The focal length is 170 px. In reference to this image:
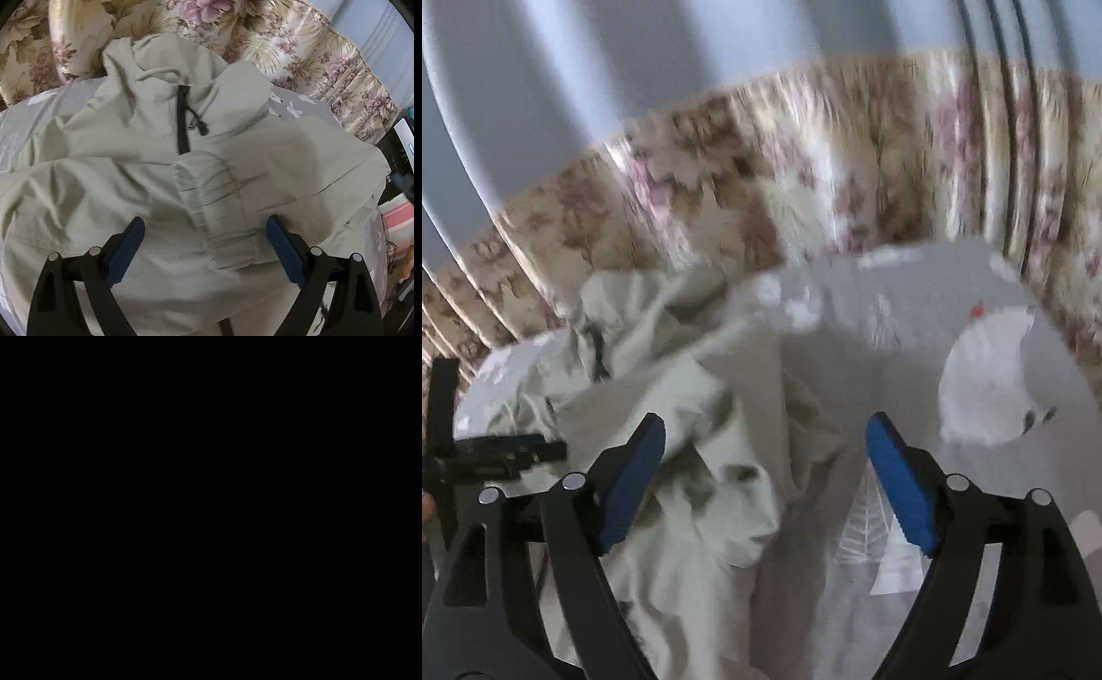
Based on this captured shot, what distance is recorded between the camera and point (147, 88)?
0.507 feet

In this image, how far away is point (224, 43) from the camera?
29.4 cm

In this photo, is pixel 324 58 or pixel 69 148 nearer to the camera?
pixel 69 148

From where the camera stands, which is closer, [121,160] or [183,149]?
[121,160]

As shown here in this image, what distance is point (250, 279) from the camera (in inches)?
4.81

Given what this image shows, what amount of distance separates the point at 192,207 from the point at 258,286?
100 millimetres

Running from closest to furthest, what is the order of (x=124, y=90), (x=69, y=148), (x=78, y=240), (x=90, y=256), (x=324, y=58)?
(x=90, y=256) → (x=78, y=240) → (x=69, y=148) → (x=124, y=90) → (x=324, y=58)

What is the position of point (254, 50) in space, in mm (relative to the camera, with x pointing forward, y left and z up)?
(346, -128, 312)

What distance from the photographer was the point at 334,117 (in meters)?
0.387

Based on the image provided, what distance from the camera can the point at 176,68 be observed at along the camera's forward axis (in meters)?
0.171

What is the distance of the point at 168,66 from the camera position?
6.62 inches

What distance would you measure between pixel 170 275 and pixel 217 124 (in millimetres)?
157

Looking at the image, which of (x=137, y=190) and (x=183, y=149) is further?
(x=183, y=149)

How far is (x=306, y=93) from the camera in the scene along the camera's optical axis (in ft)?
1.494

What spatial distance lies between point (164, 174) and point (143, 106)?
0.251 feet

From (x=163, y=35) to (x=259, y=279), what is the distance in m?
0.300

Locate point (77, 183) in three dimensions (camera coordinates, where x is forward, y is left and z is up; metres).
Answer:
(0.119, 0.119, -0.014)

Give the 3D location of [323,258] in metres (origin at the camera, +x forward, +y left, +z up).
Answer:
(0.060, -0.060, -0.046)

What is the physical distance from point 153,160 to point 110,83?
109 millimetres

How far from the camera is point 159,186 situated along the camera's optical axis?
0.142 metres

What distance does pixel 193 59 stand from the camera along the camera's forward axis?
18.7 centimetres

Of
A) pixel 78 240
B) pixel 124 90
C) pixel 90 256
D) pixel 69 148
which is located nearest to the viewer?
pixel 90 256

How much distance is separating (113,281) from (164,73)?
0.626ft
